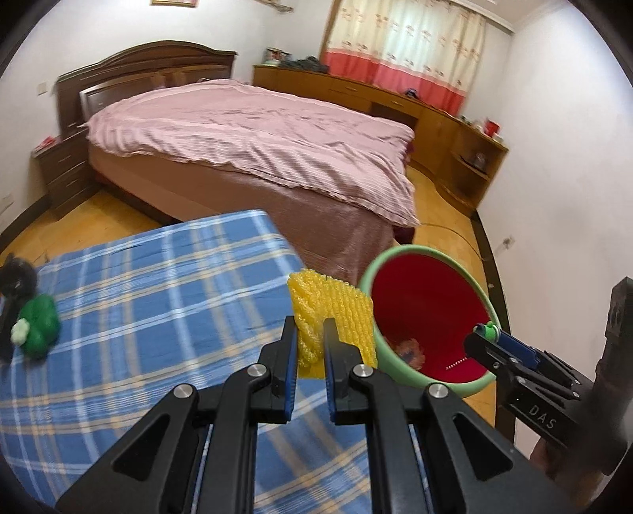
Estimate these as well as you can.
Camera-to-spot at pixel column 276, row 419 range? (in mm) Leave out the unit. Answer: 63
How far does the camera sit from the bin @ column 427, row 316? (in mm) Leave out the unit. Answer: 445
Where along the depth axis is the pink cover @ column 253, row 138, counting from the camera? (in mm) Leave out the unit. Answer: 789
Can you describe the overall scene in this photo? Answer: A bedroom is seen from behind a black two-jawed gripper, which holds a yellow, bumpy-textured piece above a blue checked cloth. A green-rimmed bin with a red inside stands to the right. Behind them are a bed with pink bedding, wooden furniture and a curtained window.
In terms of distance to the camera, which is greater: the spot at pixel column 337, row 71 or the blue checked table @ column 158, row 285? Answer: spot at pixel column 337, row 71
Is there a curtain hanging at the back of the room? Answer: Yes, there is.
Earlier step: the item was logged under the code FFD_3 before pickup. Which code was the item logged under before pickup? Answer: FFD_3
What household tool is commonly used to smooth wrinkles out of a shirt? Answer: An iron
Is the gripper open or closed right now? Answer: It is closed around a yellow piece.
